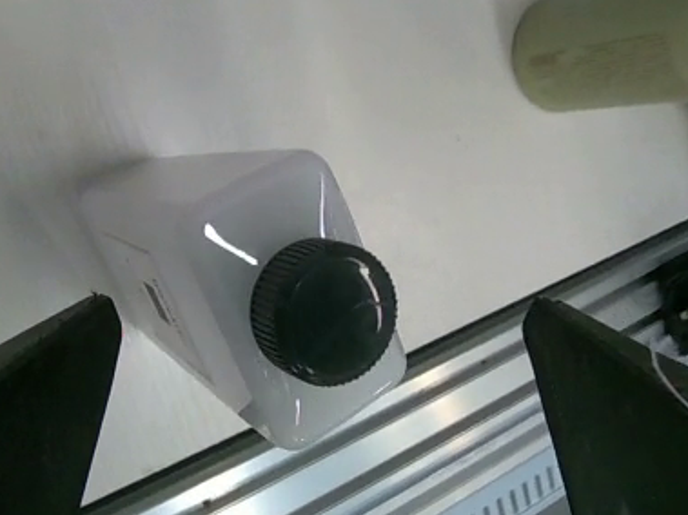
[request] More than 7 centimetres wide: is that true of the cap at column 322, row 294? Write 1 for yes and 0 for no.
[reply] 0
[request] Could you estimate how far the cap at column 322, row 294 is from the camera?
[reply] 166 millimetres
